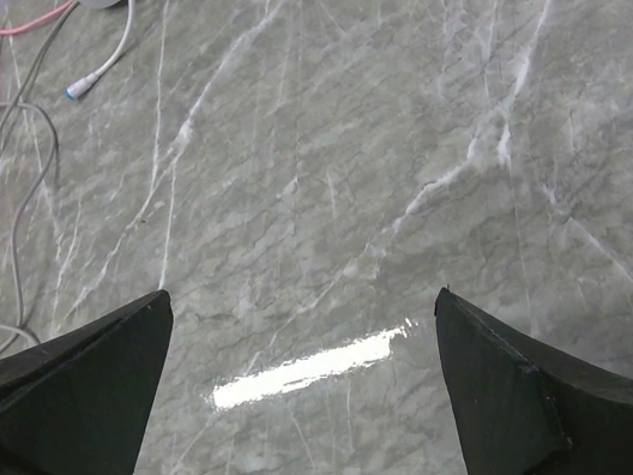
Operator: Estimate the distance between the camera and the spot at (161, 304). A rough figure will do. Reply in plain English.
Robot: Along the camera's viewing axis, the spot at (161, 304) is 14 centimetres out.
Operator: does the spot at (552, 396) sit further than 11 centimetres away from the lens
(Y/N)
Robot: N
Operator: how far away is the spot at (524, 156) from the camera in this shot
A rough figure will do. Reply in plain English.
Robot: The z-distance from the camera to the spot at (524, 156) is 23 centimetres.
Operator: How far does the camera sit from the spot at (4, 2)? A rough figure will do. Reply in plain English.
Robot: The spot at (4, 2) appears at a camera distance of 50 centimetres.
Operator: If you measured from the camera, would the spot at (494, 367) or the spot at (248, 242) be closer? Reply in plain English.
Robot: Of the spot at (494, 367) and the spot at (248, 242), the lower depth value goes to the spot at (494, 367).
Operator: distance from the spot at (494, 367) to the spot at (524, 156)? A rough figure will do. Reply in plain English.
Robot: The segment joining the spot at (494, 367) and the spot at (524, 156) has a length of 16 centimetres.
Operator: Could you estimate how far the spot at (477, 152) is from the camera? A rough figure will do. Reply in plain English.
Robot: The spot at (477, 152) appears at a camera distance of 24 centimetres.
